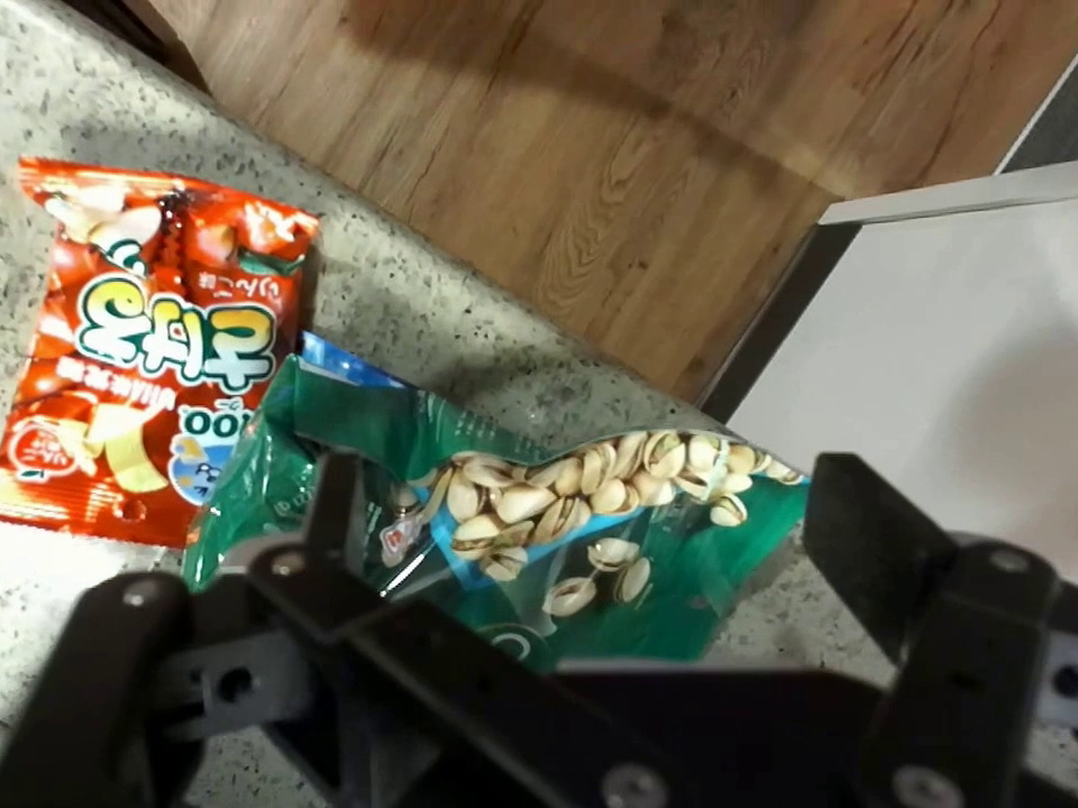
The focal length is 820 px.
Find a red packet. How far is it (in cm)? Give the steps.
Pixel: (164, 338)
Edge pixels: (119, 539), (171, 175)
Span in the image = √((171 - 119)² + (539 - 175)²) = 368 px
Real span ≈ 13.6 cm
Depth = focal length · real span / span in the image = 820 · 13.6 / 368 = 30.3 cm
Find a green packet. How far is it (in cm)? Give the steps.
Pixel: (583, 548)
Edge pixels: (220, 477), (749, 573)
Span in the image = √((749 - 220)² + (573 - 477)²) = 538 px
Real span ≈ 18.9 cm
Depth = focal length · real span / span in the image = 820 · 18.9 / 538 = 28.8 cm
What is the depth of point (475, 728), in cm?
7.8
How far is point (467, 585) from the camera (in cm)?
27.9
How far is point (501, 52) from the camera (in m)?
1.099
